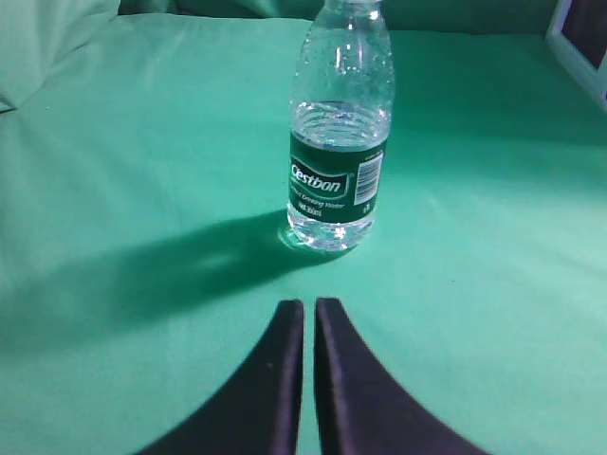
Q: Which has the larger depth value, the surface at (291, 355) or the surface at (159, 321)?
A: surface at (159, 321)
Q: Which has the larger depth value, the surface at (442, 335) or the surface at (561, 31)?
A: surface at (561, 31)
Q: Which has the larger depth value, the surface at (424, 379) or the surface at (467, 188)?
A: surface at (467, 188)
Q: Please report the distance between the lens and the surface at (187, 88). Report lengths in mm.
A: 500
Q: Compute the norm of the vector from the surface at (291, 355) to the surface at (442, 335). Report lengths in mm.
A: 201
Q: how far is it the surface at (561, 31) to the surface at (187, 88)
Report lengths in mm.
A: 496
